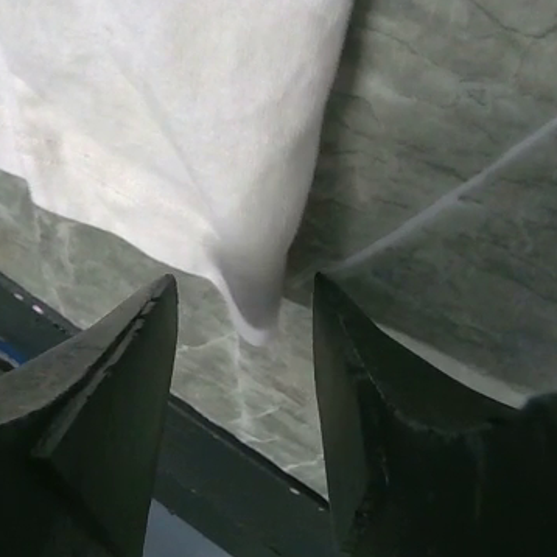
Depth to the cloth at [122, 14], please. 12.2 centimetres.
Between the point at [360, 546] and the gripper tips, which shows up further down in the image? The point at [360, 546].
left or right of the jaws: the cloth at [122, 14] Left.
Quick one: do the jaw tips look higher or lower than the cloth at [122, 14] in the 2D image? Lower.
